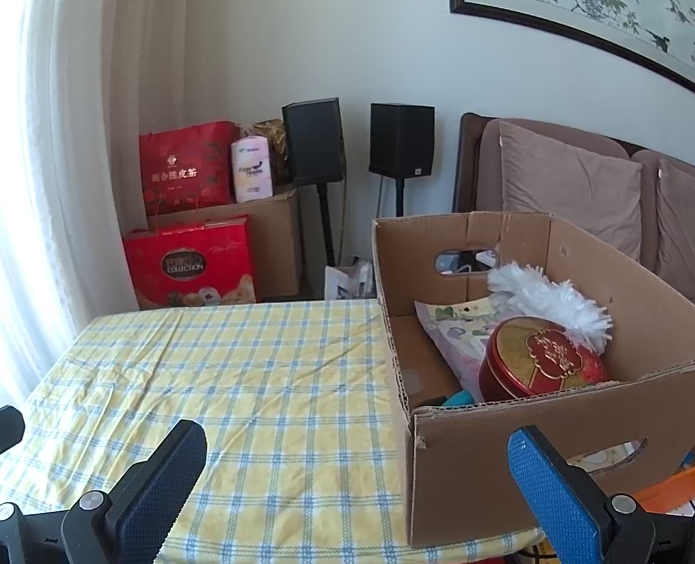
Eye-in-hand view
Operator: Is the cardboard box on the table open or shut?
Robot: Open at the top
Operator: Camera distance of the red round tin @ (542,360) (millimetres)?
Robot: 256 mm
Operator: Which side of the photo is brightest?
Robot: The left side is brightest, where light comes through the white curtain.
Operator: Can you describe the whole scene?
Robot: A table with a checked cloth stands in a room, with an open cardboard box of assorted items on its right side and dark gripper parts at the lower edges. Behind it are two black speakers on stands, a stack of red packages and a cardboard box, and a padded backrest with cushions. A sheer curtain hangs on the left and part of a framed picture shows on the wall.
